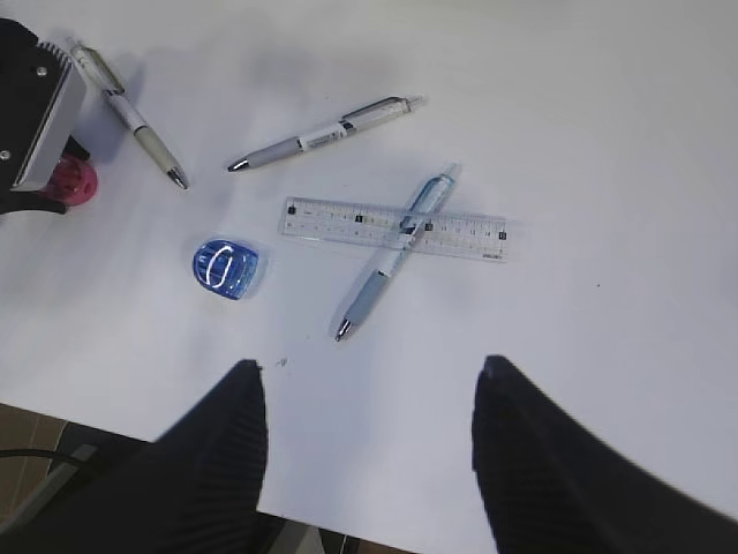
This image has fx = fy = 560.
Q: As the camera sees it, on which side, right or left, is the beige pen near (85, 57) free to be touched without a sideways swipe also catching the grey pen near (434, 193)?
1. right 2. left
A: 2
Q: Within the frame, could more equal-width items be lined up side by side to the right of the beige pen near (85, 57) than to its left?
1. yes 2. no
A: 1
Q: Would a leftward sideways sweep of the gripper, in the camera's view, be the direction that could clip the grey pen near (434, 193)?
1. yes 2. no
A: 2
